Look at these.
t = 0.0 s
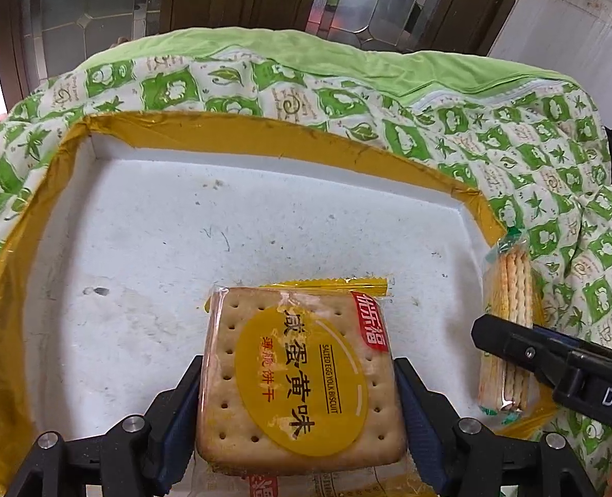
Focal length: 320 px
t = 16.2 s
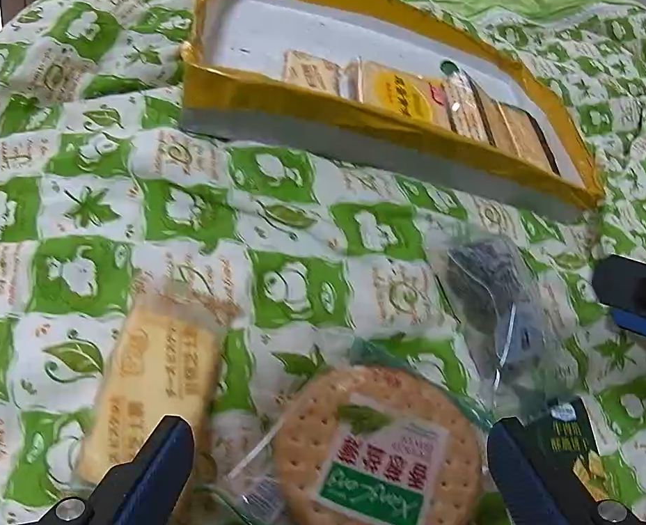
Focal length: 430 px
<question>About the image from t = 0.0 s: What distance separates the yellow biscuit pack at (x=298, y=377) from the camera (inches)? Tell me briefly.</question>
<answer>Looks like 3.6 in.</answer>
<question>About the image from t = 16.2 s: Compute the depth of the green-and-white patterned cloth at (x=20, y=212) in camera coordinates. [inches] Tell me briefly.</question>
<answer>Approximately 6.3 in.</answer>
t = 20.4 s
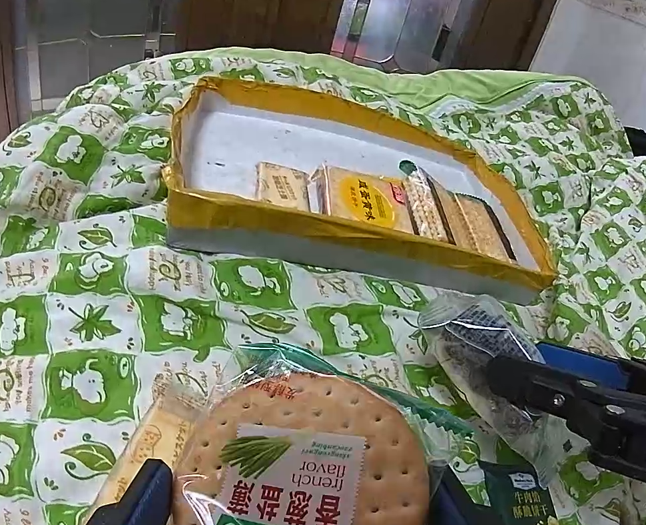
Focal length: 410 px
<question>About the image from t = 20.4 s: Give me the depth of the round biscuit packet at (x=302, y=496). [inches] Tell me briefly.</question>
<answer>3.6 in, roughly.</answer>
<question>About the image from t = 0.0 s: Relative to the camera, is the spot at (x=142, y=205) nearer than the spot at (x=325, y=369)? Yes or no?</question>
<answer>no</answer>
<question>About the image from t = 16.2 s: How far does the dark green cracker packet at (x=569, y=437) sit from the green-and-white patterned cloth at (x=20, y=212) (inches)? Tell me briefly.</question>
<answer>Around 11.2 in.</answer>
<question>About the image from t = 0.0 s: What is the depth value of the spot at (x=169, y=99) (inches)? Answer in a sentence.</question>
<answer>It's 8.0 in away.</answer>
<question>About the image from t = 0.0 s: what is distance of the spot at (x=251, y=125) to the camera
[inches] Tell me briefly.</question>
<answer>Estimated at 6.7 in.</answer>
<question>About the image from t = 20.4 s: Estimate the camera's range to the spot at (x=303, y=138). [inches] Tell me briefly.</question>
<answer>14.5 in, roughly.</answer>
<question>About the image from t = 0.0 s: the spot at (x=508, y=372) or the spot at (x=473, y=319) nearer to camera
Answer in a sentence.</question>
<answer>That's the spot at (x=508, y=372).</answer>
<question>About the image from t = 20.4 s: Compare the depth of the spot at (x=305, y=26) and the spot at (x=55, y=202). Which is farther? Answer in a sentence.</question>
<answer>The spot at (x=305, y=26) is the more distant one.</answer>
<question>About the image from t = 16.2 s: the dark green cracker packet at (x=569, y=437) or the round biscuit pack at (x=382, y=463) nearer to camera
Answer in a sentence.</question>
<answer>The round biscuit pack sits closer.</answer>
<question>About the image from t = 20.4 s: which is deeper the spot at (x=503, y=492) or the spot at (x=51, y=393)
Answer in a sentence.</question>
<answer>It would be the spot at (x=503, y=492).</answer>
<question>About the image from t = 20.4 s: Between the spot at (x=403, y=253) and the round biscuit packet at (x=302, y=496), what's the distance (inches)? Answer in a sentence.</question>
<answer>It's about 7.3 in.</answer>
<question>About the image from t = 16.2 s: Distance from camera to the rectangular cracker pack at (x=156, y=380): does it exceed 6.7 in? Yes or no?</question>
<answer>no</answer>
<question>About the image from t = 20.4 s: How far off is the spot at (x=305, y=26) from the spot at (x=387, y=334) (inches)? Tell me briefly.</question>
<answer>Estimated: 40.5 in.</answer>
